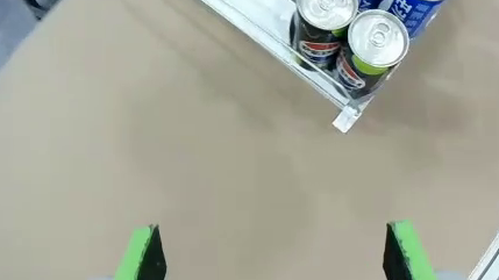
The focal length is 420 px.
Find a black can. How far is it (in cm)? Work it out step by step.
Pixel: (326, 2)
Opposite edges: (296, 12), (345, 34)
Apparent size = sqrt((345 - 296)**2 + (34 - 12)**2) = 54 px
True size ~ 4.6 cm
Distance = focal length * true size / apparent size = 420 * 4.6 / 54 = 35.8 cm
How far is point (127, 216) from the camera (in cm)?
42.9
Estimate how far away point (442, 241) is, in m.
0.420
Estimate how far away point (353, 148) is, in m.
0.445
